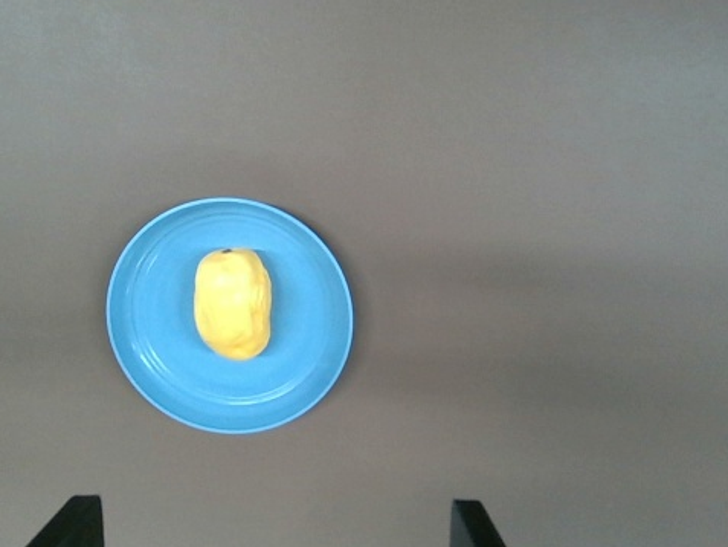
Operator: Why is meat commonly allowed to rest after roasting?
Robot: Resting allows the meat to retain more of its juices when it is carved.
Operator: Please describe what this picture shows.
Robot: The picture shows a yellow, oblong object resting on a round blue plate on a plain greyish-brown surface, with two dark gripper tips visible at the bottom edge.
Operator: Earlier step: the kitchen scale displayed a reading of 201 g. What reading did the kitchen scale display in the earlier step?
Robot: The kitchen scale displayed a reading of 201 g.
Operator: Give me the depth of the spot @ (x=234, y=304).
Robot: around 43.1cm
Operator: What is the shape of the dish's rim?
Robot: The rim of the dish is circular.
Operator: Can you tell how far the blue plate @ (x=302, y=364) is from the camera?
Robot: around 49.0cm
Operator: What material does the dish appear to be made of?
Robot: The dish appears to be made of plastic.
